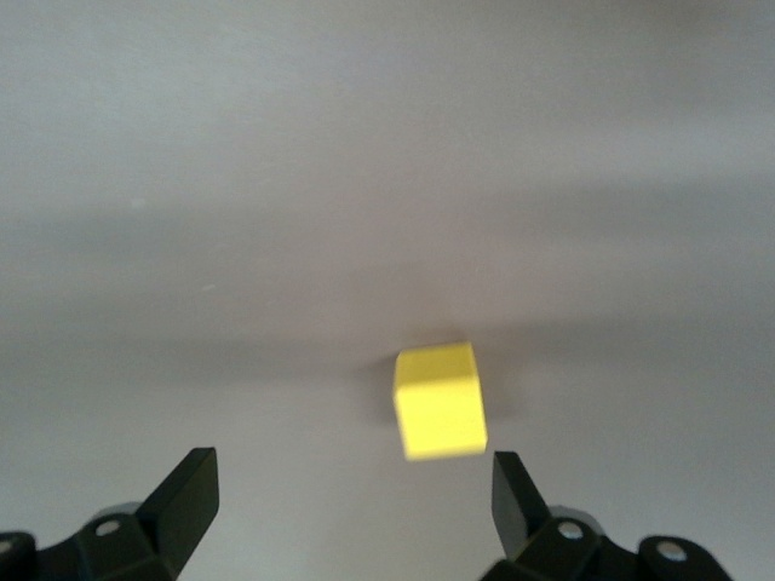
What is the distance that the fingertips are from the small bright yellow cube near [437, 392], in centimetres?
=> About 12.1cm.
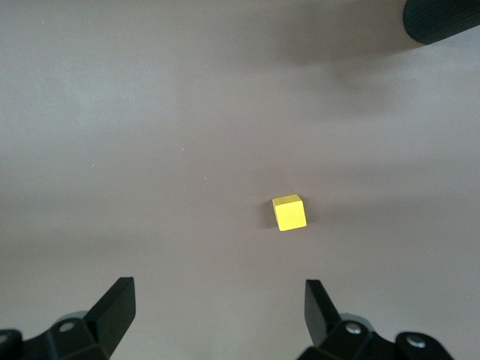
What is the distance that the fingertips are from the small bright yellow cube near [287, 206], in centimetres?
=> About 36.5cm.
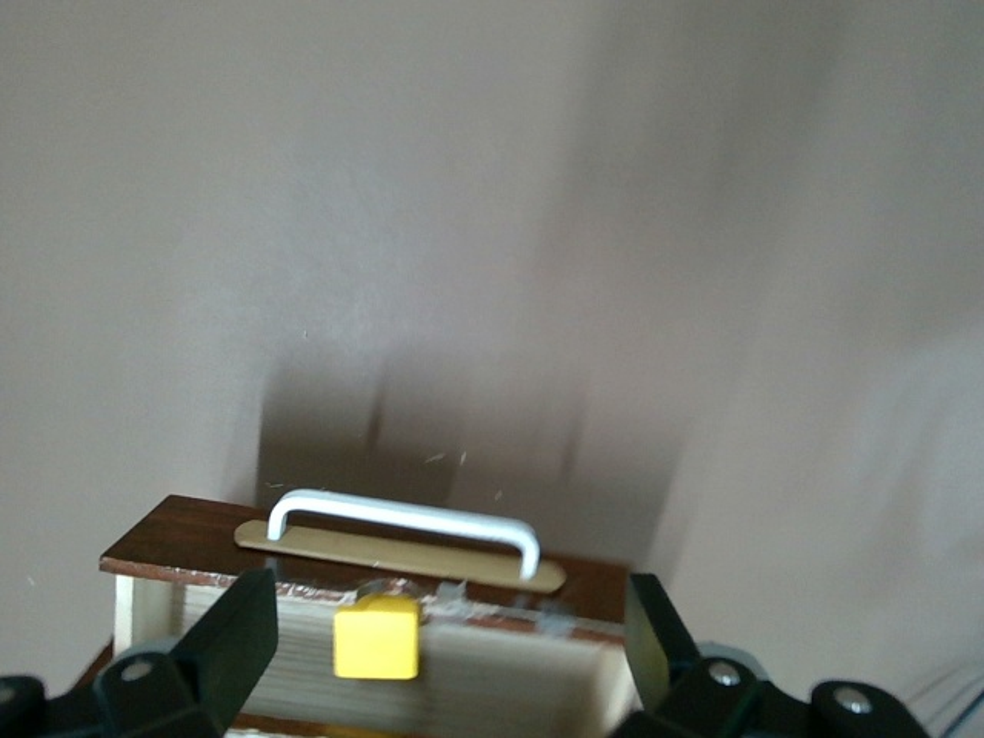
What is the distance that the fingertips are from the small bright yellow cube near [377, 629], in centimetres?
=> About 22.8cm.
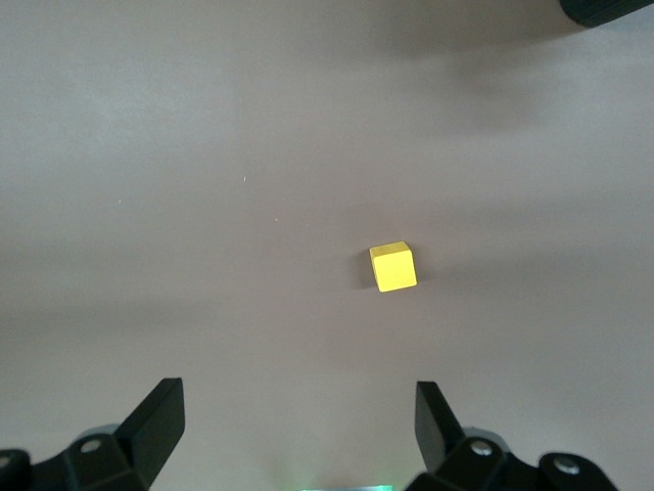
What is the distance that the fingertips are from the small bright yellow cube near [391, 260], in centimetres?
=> About 35.9cm.
